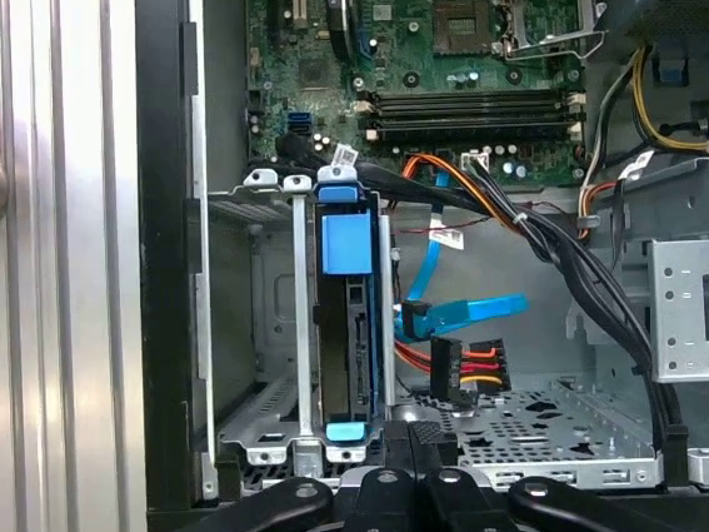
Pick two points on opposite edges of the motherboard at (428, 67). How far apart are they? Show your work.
Physical size ~ 24.3 cm
Edge pixels: (249, 67), (582, 67)
Apparent size = 582 - 249 = 333 px
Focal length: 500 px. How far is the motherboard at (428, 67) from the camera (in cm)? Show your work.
Depth = focal length * physical size / apparent size = 500 * 24.3 / 333 = 36.5 cm
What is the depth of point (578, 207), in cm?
36.1
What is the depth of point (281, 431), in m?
0.233
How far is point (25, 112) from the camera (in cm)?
38.5
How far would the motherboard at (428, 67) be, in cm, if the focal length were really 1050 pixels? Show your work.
Depth = focal length * physical size / apparent size = 1050 * 24.3 / 333 = 76.6 cm
